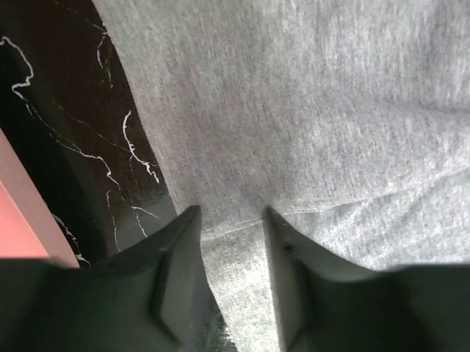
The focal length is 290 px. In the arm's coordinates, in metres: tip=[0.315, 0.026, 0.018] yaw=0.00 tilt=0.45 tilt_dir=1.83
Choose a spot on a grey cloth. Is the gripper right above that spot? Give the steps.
Grey cloth: at (322, 110)
Where the gripper would land: (234, 206)
Offset right in the image ≈ 0.039 m
Offset up in the image ≈ 0.054 m
Image right, in the arm's axes = (cos(yaw), sin(yaw)) = (cos(0.00), sin(0.00)) = (1.000, 0.000)
Image up, in the arm's axes = (-sin(yaw), cos(yaw)) = (0.000, 1.000)
Move = offset right · image right + offset up · image up = 0.039 · (1.000, 0.000) + 0.054 · (0.000, 1.000) = (0.039, 0.054) m
Goal = tip + move = (0.315, 0.026) + (0.039, 0.054) = (0.354, 0.080) m
Length of the move = √(0.039² + 0.054²) = 0.067 m
Lined up (within 0.02 m)? 0.067 ≥ 0.02, so no
